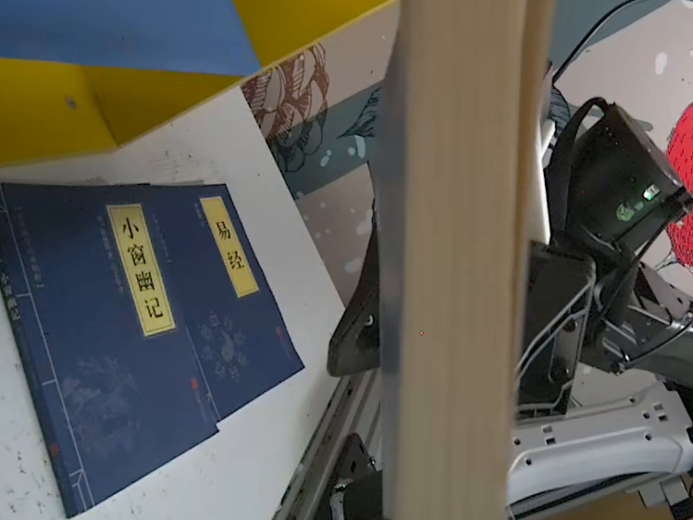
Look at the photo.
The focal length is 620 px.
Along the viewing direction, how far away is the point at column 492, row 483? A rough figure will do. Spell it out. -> Six centimetres
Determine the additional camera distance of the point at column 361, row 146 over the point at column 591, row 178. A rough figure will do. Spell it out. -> Fifty centimetres
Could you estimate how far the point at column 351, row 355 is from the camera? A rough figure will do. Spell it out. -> Twenty-seven centimetres
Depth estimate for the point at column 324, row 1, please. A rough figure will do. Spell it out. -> Forty-four centimetres
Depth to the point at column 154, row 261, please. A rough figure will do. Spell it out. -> Fifty centimetres
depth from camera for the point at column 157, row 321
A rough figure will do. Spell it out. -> Forty-eight centimetres
